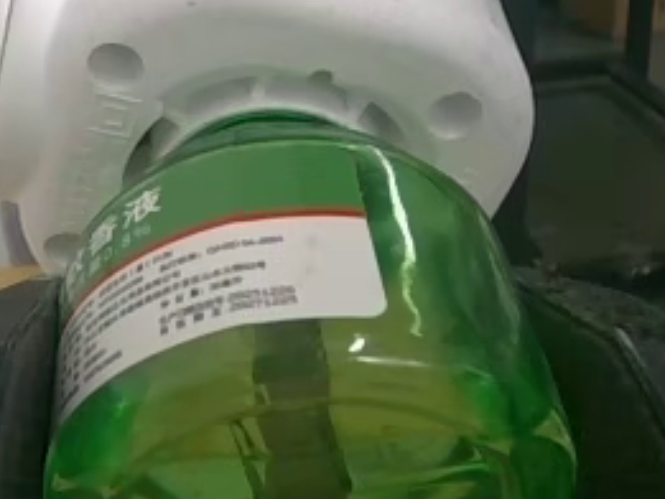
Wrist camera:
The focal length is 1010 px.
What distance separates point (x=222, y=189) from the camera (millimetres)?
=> Approx. 79 millimetres.
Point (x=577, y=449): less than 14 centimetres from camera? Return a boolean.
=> True
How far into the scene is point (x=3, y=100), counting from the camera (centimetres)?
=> Approx. 9.9 centimetres.
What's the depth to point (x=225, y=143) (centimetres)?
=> Approx. 8.3 centimetres.
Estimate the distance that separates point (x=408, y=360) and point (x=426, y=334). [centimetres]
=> Approx. 0.3 centimetres.
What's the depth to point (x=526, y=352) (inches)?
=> Approx. 3.1 inches.
